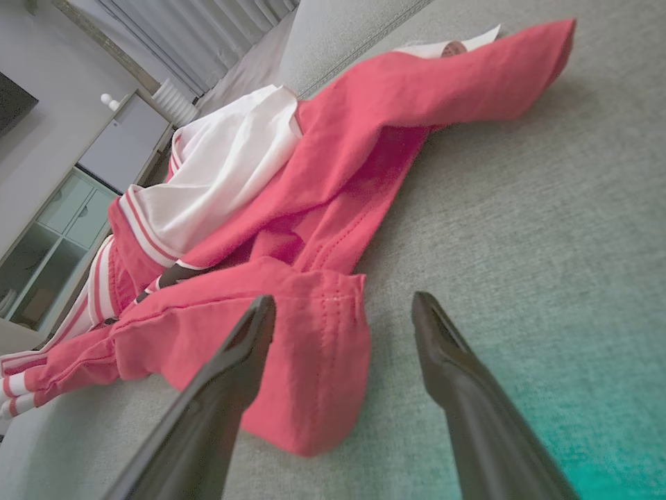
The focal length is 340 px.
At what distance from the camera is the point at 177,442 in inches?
2.32

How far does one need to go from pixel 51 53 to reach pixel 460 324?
355.3 centimetres

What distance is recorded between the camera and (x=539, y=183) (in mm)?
118

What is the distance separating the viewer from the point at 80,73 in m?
2.698

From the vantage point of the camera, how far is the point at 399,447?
0.101 m

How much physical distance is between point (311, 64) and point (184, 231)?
40.0 centimetres

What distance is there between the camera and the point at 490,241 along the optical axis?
11.7 centimetres

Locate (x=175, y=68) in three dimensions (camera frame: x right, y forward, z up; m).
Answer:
(-1.555, 3.525, 1.793)

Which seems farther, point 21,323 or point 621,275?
point 21,323

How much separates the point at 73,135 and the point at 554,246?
3121 millimetres

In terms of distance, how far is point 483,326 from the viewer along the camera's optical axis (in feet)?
0.339

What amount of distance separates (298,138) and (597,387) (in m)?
0.159

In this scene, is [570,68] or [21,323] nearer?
[570,68]

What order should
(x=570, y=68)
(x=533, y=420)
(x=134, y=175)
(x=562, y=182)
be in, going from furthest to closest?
(x=134, y=175) → (x=570, y=68) → (x=562, y=182) → (x=533, y=420)

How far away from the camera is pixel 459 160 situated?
14.6cm

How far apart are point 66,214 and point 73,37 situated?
5.937 ft

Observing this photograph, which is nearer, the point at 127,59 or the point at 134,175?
the point at 134,175

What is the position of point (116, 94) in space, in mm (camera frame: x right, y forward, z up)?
(-1773, 2899, 1276)

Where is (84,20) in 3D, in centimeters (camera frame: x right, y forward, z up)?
(-189.8, 269.4, 175.7)

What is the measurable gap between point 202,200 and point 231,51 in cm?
381.9

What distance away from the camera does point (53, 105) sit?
95.38 inches

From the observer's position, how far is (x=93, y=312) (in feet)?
0.784

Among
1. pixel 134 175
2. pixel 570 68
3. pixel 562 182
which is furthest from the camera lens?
pixel 134 175
